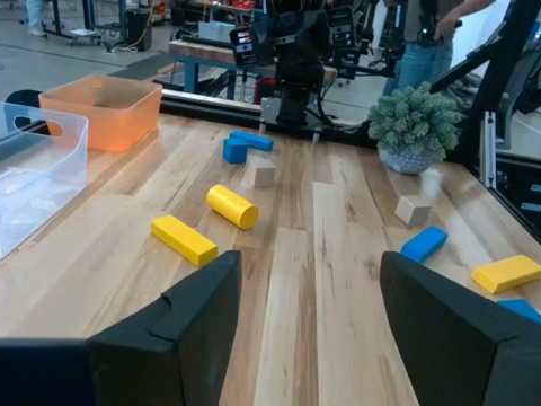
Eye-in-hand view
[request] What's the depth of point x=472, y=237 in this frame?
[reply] Its depth is about 47.4 cm.
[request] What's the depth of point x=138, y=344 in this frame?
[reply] Its depth is about 5.7 cm.
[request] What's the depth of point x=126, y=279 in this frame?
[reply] Its depth is about 32.6 cm.
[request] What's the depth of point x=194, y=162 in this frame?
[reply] Its depth is about 56.1 cm.
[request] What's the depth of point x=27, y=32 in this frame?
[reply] Its depth is about 549.0 cm.
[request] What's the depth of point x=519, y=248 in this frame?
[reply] Its depth is about 46.3 cm.
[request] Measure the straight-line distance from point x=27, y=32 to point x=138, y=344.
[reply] Close to 697.2 cm.
